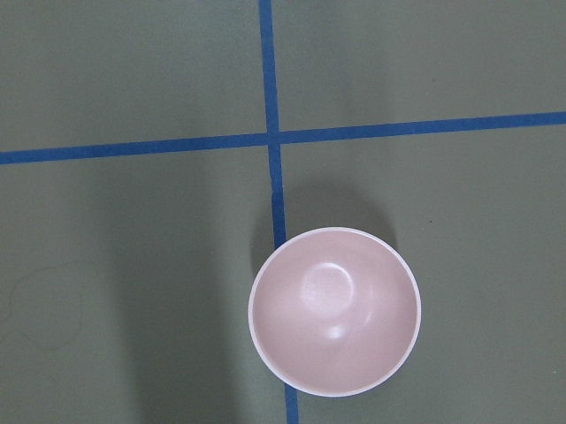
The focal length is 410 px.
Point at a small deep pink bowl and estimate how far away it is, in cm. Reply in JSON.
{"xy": [333, 310], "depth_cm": 34.2}
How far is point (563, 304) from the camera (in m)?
0.353
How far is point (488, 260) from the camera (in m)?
0.350
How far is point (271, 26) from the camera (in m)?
0.334
